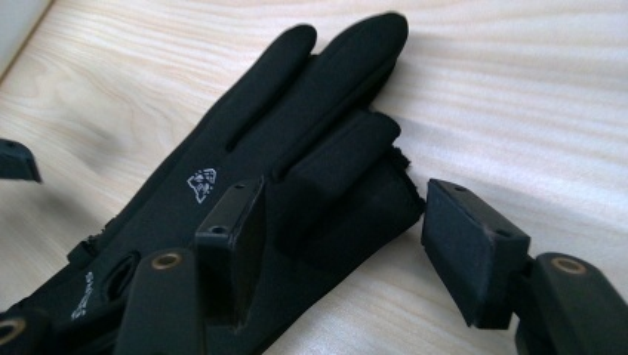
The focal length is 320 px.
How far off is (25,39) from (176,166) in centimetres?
27.2

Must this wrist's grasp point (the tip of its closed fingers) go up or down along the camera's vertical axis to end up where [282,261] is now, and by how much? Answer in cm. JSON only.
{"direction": "down", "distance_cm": 2.2}

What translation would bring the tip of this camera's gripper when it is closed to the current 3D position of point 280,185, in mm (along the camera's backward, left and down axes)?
(-6, 21, -3)

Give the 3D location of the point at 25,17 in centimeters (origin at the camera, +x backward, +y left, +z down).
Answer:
(-28.4, 25.4, -14.2)

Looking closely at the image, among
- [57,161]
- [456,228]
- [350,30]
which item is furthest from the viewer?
[57,161]

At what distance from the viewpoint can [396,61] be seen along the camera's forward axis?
15.0 cm

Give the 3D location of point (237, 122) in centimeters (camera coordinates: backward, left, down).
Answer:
(-14.0, 3.3, -2.4)

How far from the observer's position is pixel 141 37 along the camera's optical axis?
0.232 meters

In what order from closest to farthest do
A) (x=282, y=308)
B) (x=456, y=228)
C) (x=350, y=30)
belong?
(x=456, y=228) < (x=282, y=308) < (x=350, y=30)

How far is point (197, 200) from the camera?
135 millimetres

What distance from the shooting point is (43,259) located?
0.202 metres

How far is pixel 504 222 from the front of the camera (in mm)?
71

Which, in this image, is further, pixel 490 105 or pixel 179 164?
pixel 179 164

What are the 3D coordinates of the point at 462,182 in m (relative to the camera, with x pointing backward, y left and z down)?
(-0.124, -0.058, 0.002)

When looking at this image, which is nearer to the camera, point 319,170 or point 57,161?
point 319,170

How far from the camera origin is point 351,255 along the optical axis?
0.358ft

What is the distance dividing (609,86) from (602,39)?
2.0cm

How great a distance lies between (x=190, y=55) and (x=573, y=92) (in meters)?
0.201

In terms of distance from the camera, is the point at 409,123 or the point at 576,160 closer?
the point at 576,160

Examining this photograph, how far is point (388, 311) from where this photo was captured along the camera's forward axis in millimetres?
121

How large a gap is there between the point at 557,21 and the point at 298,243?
134 mm

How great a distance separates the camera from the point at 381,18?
12.3 cm

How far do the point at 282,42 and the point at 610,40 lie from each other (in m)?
0.127

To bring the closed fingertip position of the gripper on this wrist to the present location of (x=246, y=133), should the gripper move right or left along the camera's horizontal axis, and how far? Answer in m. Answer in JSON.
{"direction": "left", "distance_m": 0.038}

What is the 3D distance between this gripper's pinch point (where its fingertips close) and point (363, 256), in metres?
0.023

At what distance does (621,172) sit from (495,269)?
0.078 m

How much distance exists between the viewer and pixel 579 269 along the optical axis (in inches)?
2.43
